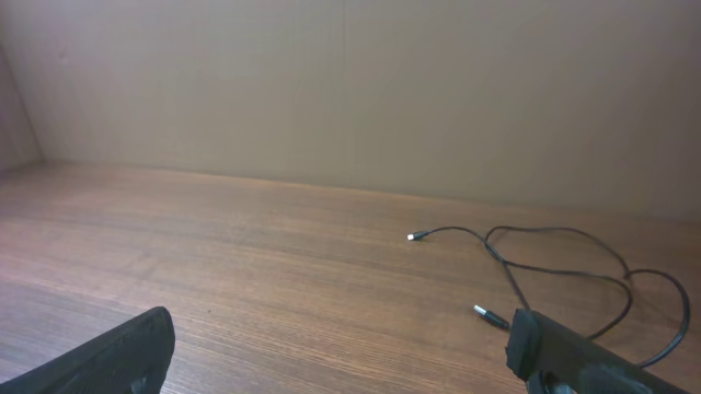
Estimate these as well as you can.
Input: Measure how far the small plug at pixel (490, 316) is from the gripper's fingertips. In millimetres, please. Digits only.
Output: 308
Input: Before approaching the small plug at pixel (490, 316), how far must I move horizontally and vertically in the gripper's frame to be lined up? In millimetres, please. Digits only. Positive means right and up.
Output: [142, -185]
